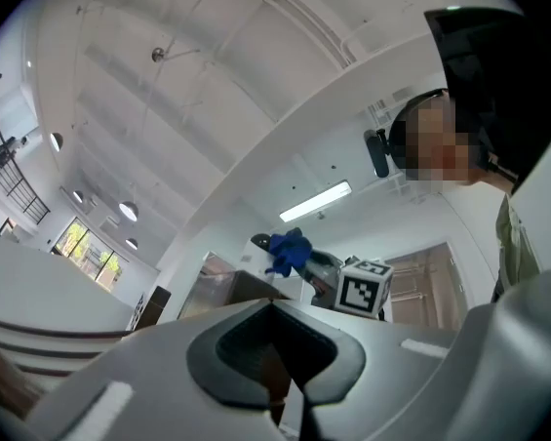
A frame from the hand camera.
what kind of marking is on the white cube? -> It has a black and white square fiducial-style pattern on it.
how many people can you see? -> There's one person, over on the right.
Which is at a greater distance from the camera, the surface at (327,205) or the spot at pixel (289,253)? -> the surface at (327,205)
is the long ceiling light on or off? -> The long ceiling light is on.
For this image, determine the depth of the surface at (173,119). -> 2.16 metres
